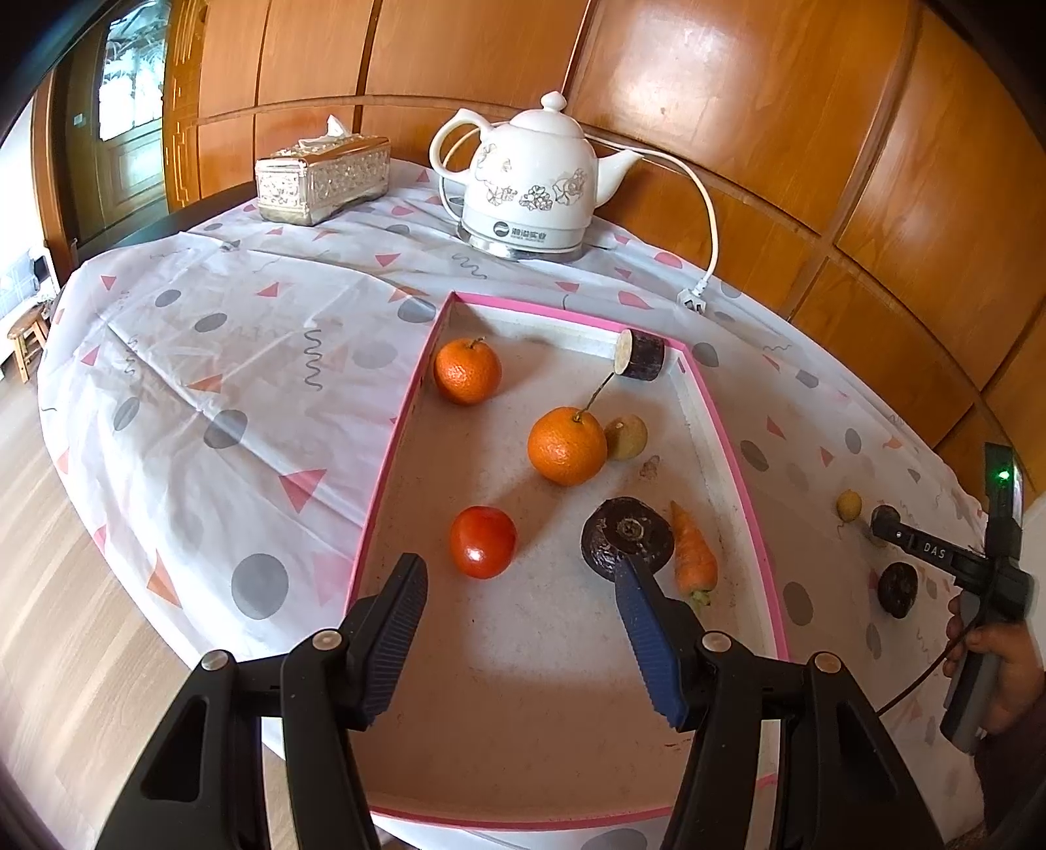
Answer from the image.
Input: Where would the white kettle be in the camera's coordinate system (x right, y down, z forward)? Give x, y, z in meters.
Output: (0.016, -0.271, 0.331)
